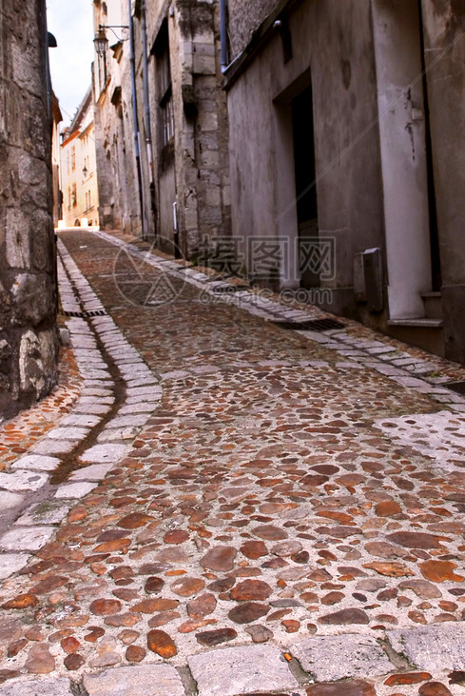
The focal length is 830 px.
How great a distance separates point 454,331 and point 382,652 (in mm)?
3587

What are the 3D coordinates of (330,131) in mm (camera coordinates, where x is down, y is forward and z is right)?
(-1928, 7275, 874)

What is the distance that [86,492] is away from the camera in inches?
131

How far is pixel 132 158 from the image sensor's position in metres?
20.3

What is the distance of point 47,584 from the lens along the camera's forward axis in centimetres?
251

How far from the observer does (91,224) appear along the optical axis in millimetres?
33533

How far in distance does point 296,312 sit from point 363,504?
197 inches

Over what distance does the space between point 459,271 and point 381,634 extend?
3.45 meters

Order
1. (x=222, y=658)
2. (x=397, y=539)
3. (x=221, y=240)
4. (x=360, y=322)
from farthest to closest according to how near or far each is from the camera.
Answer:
1. (x=221, y=240)
2. (x=360, y=322)
3. (x=397, y=539)
4. (x=222, y=658)

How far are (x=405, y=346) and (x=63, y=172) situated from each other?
4157cm

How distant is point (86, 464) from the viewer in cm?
371

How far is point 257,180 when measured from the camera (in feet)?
32.5

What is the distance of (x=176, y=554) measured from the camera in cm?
265

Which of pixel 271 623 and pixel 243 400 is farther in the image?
pixel 243 400

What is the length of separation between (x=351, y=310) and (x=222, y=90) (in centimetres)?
659

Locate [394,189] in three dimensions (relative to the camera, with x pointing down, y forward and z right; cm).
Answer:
(-119, 617, 121)

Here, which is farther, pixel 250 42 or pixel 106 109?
pixel 106 109

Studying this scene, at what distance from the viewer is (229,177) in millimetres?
11938

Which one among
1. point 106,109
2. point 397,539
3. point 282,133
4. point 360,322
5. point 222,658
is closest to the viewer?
point 222,658

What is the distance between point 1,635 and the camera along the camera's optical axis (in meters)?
2.21

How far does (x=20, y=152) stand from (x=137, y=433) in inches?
66.2

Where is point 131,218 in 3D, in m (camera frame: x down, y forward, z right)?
(-3.37, 21.35, -2.62)
